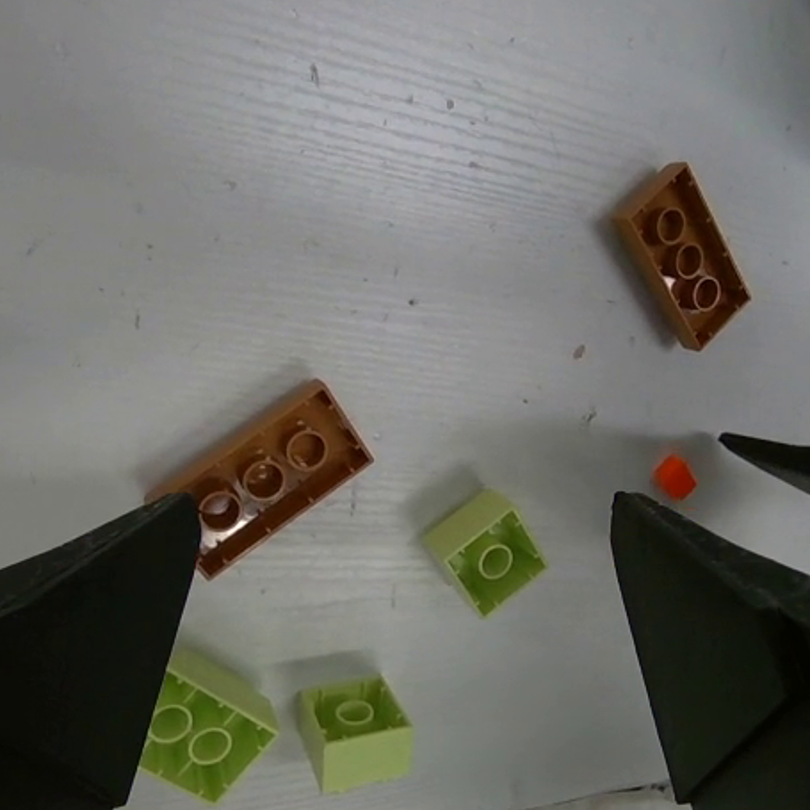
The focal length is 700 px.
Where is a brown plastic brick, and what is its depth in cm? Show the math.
Pixel: (301, 449)
Edge pixels: (231, 437), (291, 519)
Size in the image = √((291 - 231)² + (519 - 437)²) = 102 px
Real size ≈ 3.3 cm
Distance = focal length × real size / size in the image = 700 × 3.3 / 102 = 22.6 cm
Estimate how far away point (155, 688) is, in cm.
12.9
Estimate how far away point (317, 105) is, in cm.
20.4
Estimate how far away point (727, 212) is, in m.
0.274
